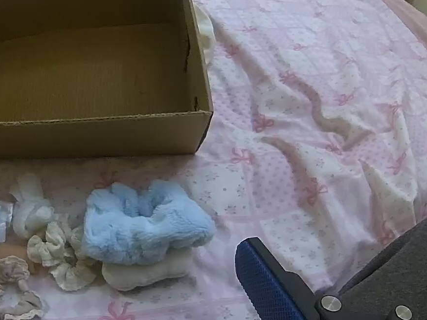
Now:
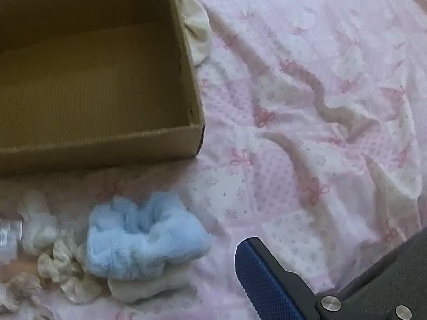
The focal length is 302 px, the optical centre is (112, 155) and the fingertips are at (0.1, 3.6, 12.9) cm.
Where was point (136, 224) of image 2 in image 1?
[136, 209]
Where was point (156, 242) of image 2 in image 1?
[160, 222]
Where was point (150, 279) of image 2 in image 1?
[151, 263]
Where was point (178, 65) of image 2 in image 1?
[184, 63]
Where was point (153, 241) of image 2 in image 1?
[157, 222]
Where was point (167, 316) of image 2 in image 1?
[165, 306]
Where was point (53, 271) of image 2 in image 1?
[44, 254]
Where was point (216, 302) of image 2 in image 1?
[216, 295]
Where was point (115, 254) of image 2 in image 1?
[114, 236]
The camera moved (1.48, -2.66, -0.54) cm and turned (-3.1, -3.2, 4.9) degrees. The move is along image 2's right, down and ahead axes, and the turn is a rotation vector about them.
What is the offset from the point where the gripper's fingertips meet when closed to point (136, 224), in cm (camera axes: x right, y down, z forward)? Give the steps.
Same point in image 1: (136, 209)
Lens distortion: small
Without the rotation = (136, 209) rotated by (3.1, 3.2, -4.9) degrees = (157, 190)
Shift in y = 190 - 224 = -34 px
Pixels from centre = 190 - 155 = 35 px
Depth = (focal length × move down - pixels from centre × move ahead) / shift = (302 × (-2.66) - 35 × (-0.54)) / (-34) = (-803.32 - (-18.9)) / (-34) = -784.42 / (-34) = 23.1 cm
Right of the camera = (x - centre x) × depth / focal length = (136 - 112) × 23.1 / 302 = 1.8 cm
Down from the camera = (y - centre y) × depth / focal length = (224 - 155) × 23.1 / 302 = 5.3 cm
Offset = (right, down, depth) - fingertips = (1.8, 5.3, 23.1) - (0.1, 3.6, 12.9) = (1.7, 1.7, 10.2) cm
Between the fingers? no
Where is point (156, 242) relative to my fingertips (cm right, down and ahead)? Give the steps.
Same point in image 1: (160, 222)
Lens distortion: small
Without the rotation = (160, 222) rotated by (3.1, 3.2, -4.9) degrees = (182, 201)
Shift in y = 201 - 242 = -41 px
Pixels from centre = 201 - 155 = 46 px
Depth = (focal length × move down - pixels from centre × move ahead) / shift = (302 × (-2.66) - 46 × (-0.54)) / (-41) = (-803.32 - (-24.84)) / (-41) = -778.48 / (-41) = 19.0 cm
Right of the camera ≈ 2.9 cm
Down from the camera ≈ 5.7 cm
Offset = (right, down, depth) - fingertips = (2.9, 5.7, 19.0) - (0.1, 3.6, 12.9) = (2.8, 2.1, 6.1) cm
Between the fingers? no
